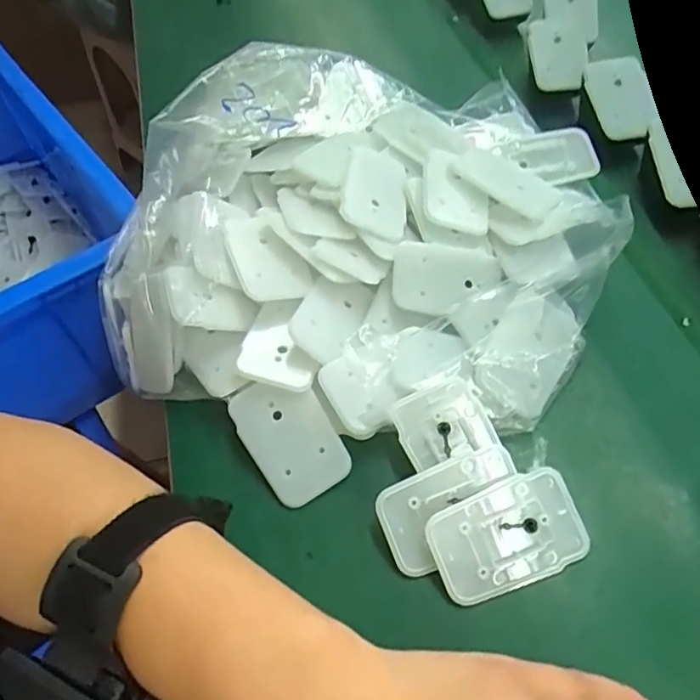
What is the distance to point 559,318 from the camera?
31.2 cm

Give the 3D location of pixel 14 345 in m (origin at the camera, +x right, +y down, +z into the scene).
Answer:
(-0.230, -0.003, 0.402)

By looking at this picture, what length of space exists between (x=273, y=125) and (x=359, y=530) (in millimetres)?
263

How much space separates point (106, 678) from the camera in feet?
0.738

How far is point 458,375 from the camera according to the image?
1.005 feet

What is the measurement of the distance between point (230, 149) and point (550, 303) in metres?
0.229

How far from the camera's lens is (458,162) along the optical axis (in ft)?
1.209

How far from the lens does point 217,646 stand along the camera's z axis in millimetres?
200

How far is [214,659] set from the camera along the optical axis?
19.8cm

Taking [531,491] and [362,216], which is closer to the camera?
[531,491]

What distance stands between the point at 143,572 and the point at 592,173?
1.104ft

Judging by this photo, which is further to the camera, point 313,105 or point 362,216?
point 313,105

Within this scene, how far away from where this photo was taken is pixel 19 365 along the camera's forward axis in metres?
0.420

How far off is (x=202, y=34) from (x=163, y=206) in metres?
0.342

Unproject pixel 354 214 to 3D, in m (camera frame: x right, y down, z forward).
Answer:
(0.003, -0.079, 0.342)

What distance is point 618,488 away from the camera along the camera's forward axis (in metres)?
0.283

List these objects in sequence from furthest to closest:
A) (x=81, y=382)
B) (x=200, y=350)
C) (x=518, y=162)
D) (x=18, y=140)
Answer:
(x=18, y=140), (x=81, y=382), (x=518, y=162), (x=200, y=350)

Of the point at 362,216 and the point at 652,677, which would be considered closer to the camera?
the point at 652,677

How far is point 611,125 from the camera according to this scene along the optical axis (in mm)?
397

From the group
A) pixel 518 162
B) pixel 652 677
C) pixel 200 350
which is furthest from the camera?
pixel 518 162

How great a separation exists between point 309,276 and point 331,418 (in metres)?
0.083

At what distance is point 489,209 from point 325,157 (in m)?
0.115

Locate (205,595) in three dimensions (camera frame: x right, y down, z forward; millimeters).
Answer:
(-53, 89, 214)
